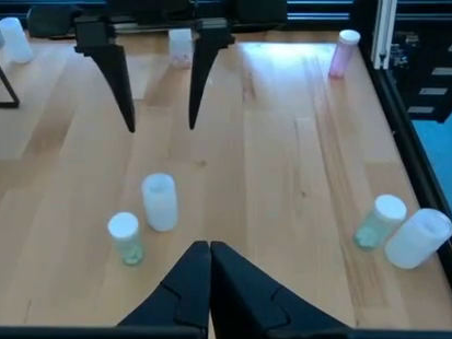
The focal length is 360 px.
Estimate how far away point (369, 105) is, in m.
0.490
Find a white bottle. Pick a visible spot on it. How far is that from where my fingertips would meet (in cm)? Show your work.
Where the fingertips would meet: pixel (208, 262), depth: about 11.0 cm
White bottle: pixel (159, 184), depth: about 34.3 cm
Ahead = object depth - fingertip depth = 34.3 - 11.0 = 23.3 cm
Right of the fingertips: about -2.6 cm
Down from the fingertips: about -3.5 cm
Straight-line distance = sqrt(ahead^2 + right^2 + down^2) = sqrt(23.3^2 + (-2.6)^2 + (-3.5)^2) = 23.7 cm
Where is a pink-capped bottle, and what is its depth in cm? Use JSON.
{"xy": [349, 36], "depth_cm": 50.0}
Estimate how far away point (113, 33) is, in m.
0.274
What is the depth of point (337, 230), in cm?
37.4
